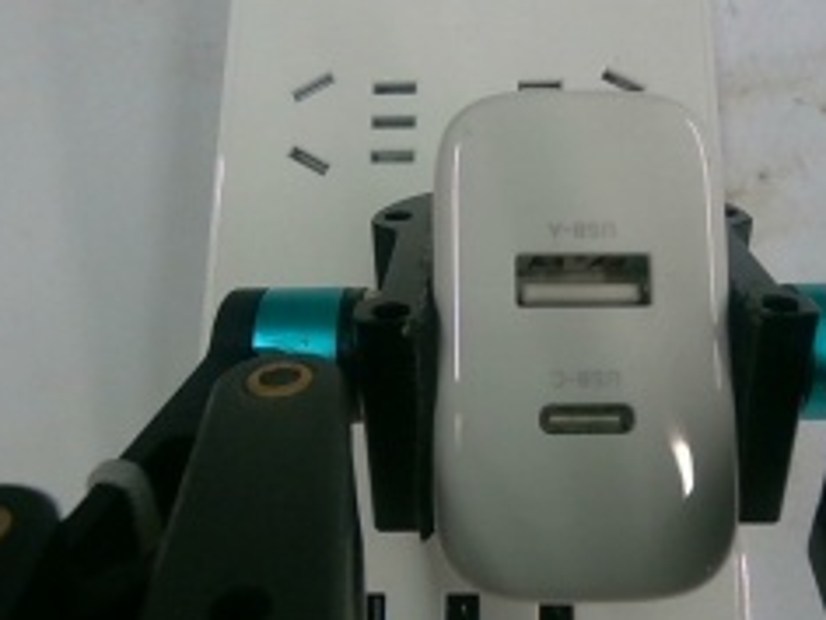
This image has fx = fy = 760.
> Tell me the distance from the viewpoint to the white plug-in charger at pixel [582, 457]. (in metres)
Approximately 0.086 m
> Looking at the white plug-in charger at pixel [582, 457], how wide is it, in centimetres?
Approximately 3.2 cm
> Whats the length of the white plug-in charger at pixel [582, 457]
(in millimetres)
Approximately 58 mm
